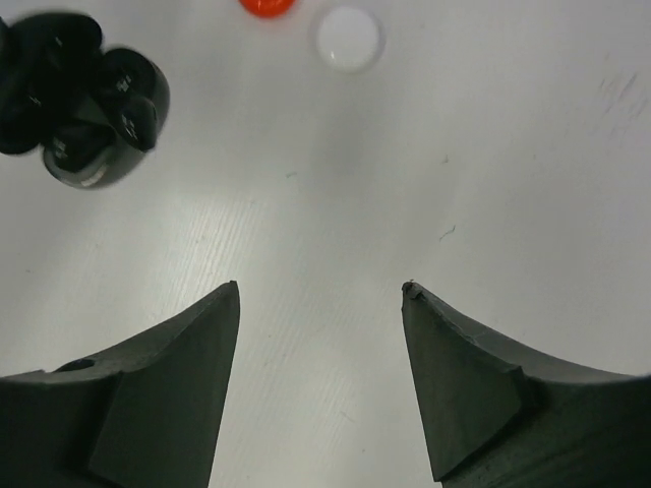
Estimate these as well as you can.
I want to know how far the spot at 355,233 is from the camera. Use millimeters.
Close to 327mm.
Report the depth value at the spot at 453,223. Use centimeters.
32.3cm, roughly.
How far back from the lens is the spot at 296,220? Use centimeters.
Approximately 32.8cm.
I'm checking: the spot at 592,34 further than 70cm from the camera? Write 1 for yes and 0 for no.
0
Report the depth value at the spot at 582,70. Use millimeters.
The depth is 310mm.
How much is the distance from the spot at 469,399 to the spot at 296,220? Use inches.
Close to 10.1in.
